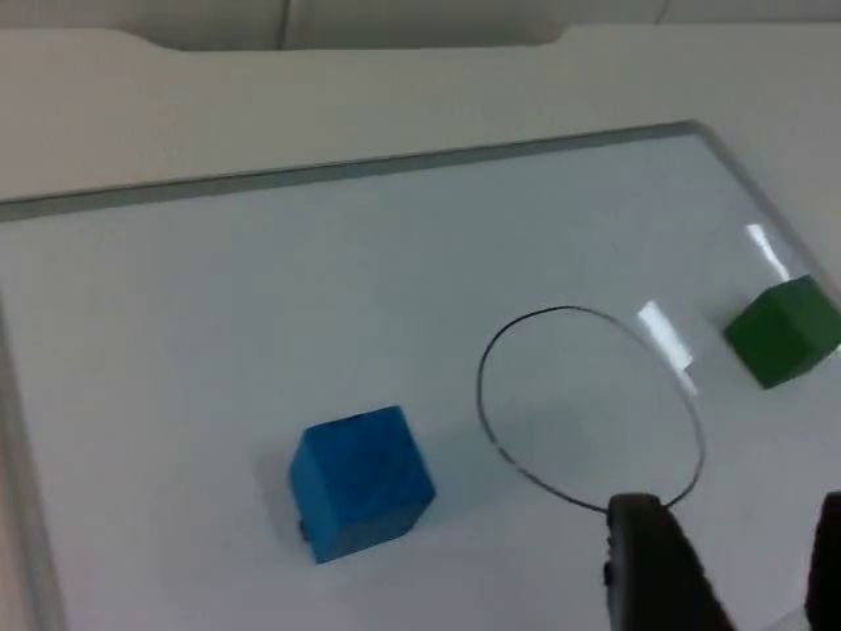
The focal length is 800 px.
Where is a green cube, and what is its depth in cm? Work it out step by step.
Location: (783, 330)
Edges: (758, 297), (814, 365)
Apparent span = sqrt((814 - 758)^2 + (365 - 297)^2) = 88 px
Real span ≈ 5.5 cm
Distance from the camera = focal length * real span / apparent span = 800 * 5.5 / 88 = 50.0 cm
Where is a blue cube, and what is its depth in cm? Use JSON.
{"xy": [362, 480], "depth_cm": 35.9}
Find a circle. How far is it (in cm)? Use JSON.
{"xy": [589, 405], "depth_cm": 49.3}
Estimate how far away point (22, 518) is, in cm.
35.9
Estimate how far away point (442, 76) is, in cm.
65.3
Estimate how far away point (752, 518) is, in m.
0.482
